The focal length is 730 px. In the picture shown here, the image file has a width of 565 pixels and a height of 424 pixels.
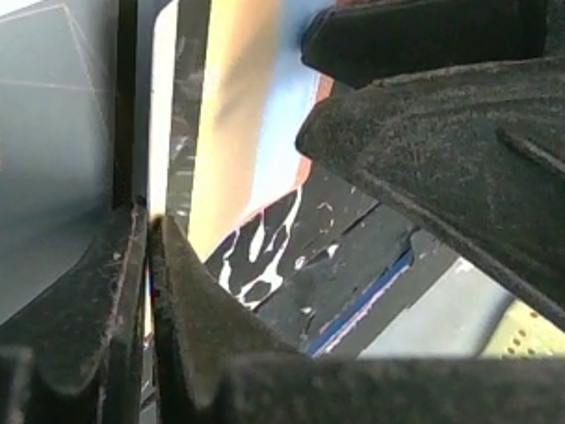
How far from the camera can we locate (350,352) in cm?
39.6

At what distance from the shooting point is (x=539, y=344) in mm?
788

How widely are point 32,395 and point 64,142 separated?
0.302 feet

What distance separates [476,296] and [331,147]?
0.531m

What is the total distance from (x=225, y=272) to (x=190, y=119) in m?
0.086

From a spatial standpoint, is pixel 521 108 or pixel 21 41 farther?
pixel 521 108

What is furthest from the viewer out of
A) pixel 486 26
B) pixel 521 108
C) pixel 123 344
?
pixel 486 26

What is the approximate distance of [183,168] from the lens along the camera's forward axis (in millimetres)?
158

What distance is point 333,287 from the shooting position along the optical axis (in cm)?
32.4

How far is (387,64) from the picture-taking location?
0.182 m

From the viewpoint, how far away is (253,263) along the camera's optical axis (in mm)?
243

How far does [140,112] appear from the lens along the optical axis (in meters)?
0.137

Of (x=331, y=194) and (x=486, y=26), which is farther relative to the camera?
(x=331, y=194)

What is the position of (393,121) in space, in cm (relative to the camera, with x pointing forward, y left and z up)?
(13.5, -1.9, 1.6)

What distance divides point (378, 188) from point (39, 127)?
0.210 ft

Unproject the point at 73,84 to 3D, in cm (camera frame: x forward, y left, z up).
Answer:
(11.8, 3.5, 2.1)

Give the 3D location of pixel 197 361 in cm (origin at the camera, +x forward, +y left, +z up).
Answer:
(7.5, 0.9, -1.5)

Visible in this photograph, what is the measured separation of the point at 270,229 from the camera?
239 mm

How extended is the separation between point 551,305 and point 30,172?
97mm

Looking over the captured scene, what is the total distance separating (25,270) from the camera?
132 mm

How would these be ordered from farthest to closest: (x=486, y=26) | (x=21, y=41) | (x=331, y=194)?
1. (x=331, y=194)
2. (x=486, y=26)
3. (x=21, y=41)

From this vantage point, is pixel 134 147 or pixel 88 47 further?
pixel 134 147

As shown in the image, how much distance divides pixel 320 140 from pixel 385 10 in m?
0.052
